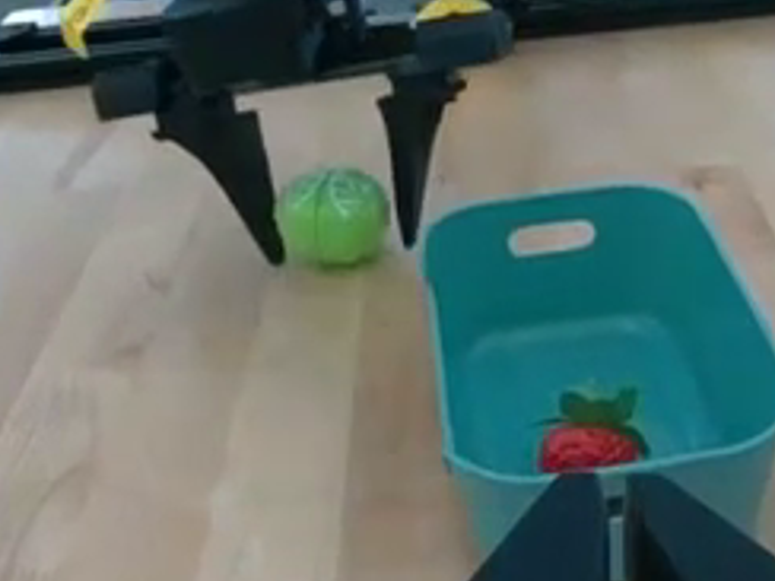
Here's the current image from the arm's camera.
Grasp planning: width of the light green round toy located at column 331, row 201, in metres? Edge to edge, the light green round toy located at column 331, row 201 spans 0.048 m.
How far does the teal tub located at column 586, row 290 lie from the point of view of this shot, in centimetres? Along the camera's viewing axis, the teal tub located at column 586, row 290 is 40.2 cm out.
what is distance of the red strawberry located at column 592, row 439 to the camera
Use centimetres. The red strawberry located at column 592, row 439 appears at a camera distance of 31.6 cm.
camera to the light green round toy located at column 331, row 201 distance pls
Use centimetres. The camera sees the light green round toy located at column 331, row 201 at a depth of 44.5 cm.
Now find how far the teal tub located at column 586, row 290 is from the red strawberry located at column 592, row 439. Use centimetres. The distance of the red strawberry located at column 592, row 439 from the teal tub located at column 586, row 290 is about 10.0 cm.
